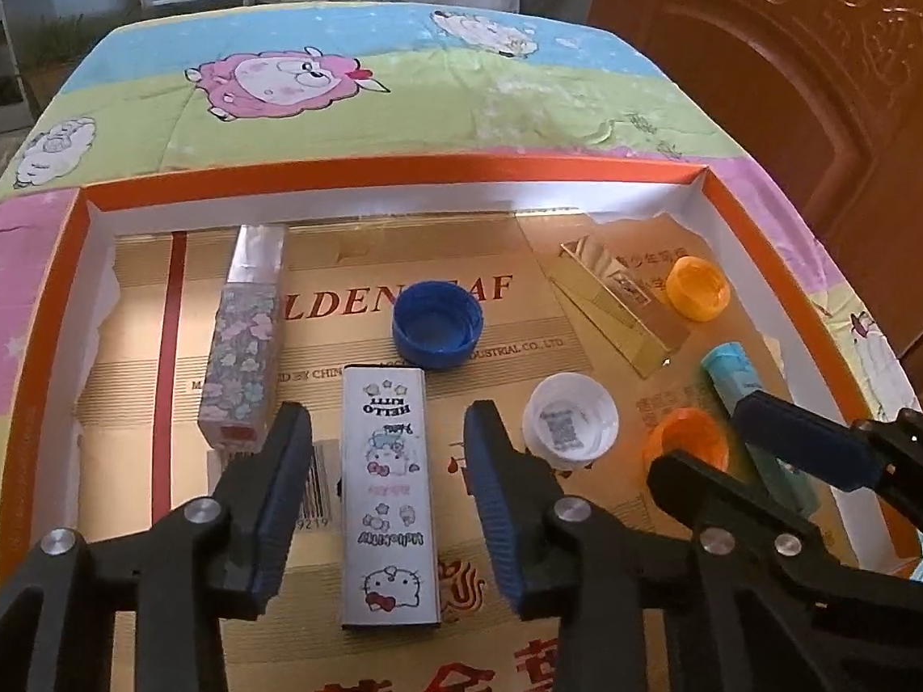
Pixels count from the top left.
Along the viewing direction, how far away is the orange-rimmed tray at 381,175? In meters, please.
0.194
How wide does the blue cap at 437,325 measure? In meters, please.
0.031
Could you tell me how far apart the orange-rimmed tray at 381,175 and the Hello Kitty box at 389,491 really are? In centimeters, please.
12.1
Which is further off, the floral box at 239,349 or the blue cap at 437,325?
blue cap
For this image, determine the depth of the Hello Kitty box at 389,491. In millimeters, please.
124
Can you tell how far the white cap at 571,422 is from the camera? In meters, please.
0.144
